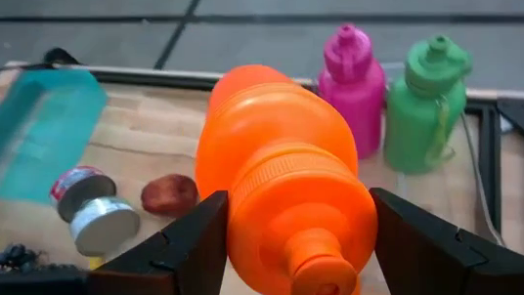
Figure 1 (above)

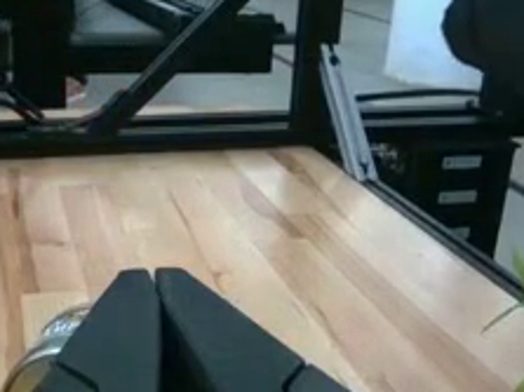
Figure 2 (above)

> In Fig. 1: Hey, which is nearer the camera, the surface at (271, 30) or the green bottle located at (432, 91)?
the green bottle located at (432, 91)
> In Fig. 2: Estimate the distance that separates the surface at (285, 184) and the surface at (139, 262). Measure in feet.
~0.7ft
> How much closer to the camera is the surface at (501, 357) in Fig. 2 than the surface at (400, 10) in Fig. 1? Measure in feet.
4.0ft
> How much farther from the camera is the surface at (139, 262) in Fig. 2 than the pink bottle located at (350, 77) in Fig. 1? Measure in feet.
0.7ft
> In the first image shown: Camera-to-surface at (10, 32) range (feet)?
~9.0ft
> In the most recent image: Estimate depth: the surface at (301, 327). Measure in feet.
~1.6ft
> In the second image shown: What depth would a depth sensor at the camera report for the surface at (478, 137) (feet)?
~2.9ft
